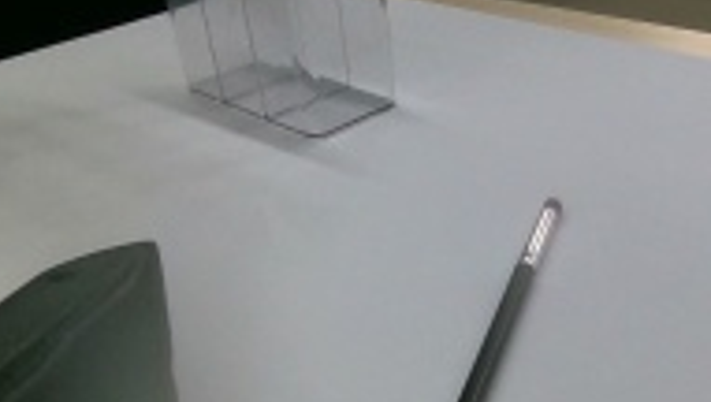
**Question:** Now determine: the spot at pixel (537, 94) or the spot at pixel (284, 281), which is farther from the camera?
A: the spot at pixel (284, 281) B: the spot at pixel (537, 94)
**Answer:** B: the spot at pixel (537, 94)

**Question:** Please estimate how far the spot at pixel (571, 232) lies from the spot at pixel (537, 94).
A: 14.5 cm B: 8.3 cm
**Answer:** A: 14.5 cm

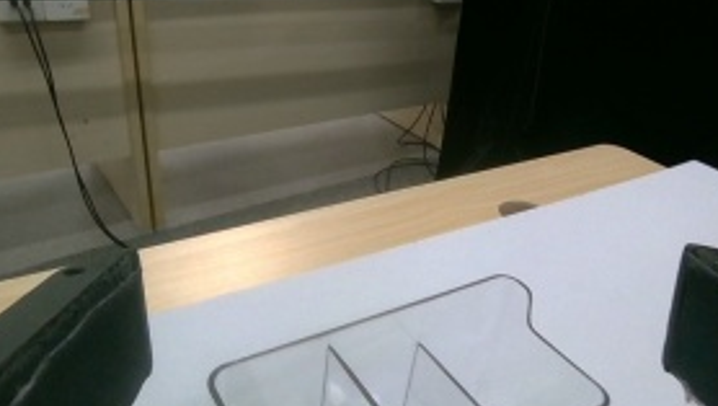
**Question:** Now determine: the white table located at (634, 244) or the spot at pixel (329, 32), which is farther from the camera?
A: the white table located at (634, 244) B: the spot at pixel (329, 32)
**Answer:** B: the spot at pixel (329, 32)

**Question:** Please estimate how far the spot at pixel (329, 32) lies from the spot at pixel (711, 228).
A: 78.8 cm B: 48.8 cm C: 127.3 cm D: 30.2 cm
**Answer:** C: 127.3 cm

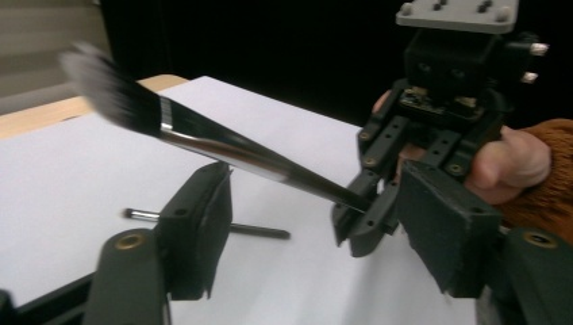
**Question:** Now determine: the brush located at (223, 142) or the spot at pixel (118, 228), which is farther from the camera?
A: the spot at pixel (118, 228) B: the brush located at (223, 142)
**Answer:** A: the spot at pixel (118, 228)

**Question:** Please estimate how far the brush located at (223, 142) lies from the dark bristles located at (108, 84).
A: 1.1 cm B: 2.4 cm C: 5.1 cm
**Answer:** B: 2.4 cm

